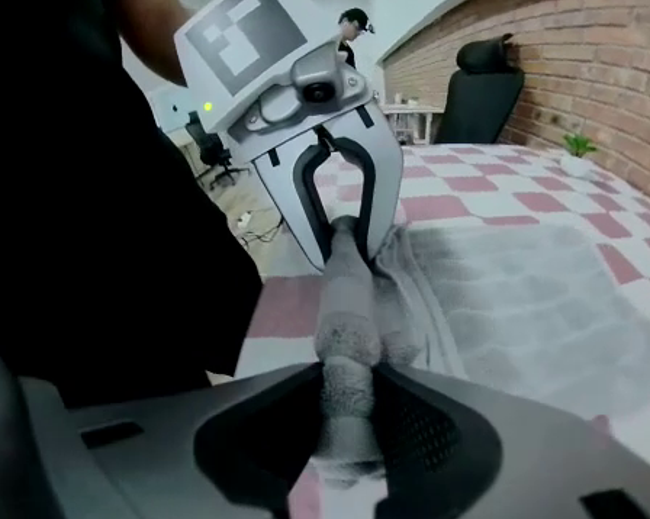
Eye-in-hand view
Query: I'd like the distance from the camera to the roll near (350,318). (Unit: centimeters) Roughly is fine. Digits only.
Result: 11
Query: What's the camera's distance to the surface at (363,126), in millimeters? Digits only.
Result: 127
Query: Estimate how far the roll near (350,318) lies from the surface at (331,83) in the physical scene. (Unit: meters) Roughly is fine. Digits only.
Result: 0.13
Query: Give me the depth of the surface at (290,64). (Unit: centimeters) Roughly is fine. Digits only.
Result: 10
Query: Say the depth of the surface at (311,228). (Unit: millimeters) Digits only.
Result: 155
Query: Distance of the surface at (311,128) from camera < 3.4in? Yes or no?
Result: no
